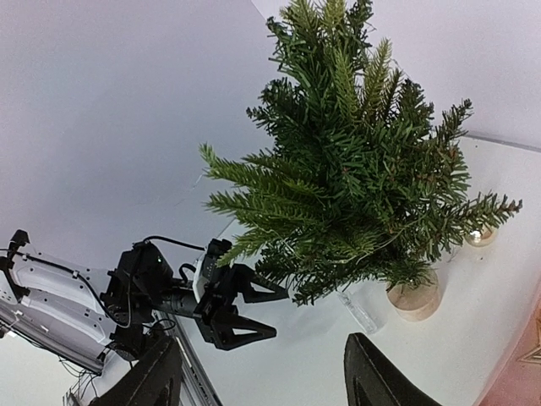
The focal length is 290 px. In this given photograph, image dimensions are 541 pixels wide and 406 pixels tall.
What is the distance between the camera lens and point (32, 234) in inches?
21.37

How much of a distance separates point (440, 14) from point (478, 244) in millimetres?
378

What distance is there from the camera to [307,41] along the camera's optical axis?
0.593 feet

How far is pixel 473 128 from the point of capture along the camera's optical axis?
48.3cm

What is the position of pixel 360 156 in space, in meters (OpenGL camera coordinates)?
(0.063, 0.031, -0.181)

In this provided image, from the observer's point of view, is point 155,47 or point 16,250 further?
point 155,47

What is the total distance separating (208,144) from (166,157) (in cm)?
11.3

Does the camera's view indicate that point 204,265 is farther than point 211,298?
No

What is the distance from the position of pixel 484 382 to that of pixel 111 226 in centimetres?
78.0

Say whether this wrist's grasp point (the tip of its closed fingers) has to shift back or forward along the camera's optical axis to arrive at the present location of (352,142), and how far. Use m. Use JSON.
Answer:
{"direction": "forward", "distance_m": 0.093}

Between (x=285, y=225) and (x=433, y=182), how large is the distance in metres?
0.109

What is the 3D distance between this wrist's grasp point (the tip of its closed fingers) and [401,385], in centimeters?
5.0

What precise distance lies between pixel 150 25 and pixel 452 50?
2.078 feet

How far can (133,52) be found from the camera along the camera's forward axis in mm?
554

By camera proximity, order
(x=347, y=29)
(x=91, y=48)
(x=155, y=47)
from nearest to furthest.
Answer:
(x=347, y=29) < (x=91, y=48) < (x=155, y=47)

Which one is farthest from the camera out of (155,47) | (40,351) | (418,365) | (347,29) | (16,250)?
(40,351)

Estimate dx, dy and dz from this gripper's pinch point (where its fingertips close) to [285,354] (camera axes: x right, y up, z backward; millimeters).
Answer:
(35, -203, -351)

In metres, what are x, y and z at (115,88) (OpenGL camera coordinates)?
(-0.335, 0.258, -0.560)

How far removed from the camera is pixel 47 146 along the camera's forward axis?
515mm

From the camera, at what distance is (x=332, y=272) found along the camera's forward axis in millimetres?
236

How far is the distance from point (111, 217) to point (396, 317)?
2.095 feet

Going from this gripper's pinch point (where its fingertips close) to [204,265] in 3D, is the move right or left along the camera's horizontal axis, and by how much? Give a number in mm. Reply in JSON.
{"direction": "left", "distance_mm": 71}

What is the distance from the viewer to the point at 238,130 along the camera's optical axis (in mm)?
744

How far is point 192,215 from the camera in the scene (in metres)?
0.744

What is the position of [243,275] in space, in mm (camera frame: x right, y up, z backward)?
(-30, -103, -407)

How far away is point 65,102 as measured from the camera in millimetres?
510
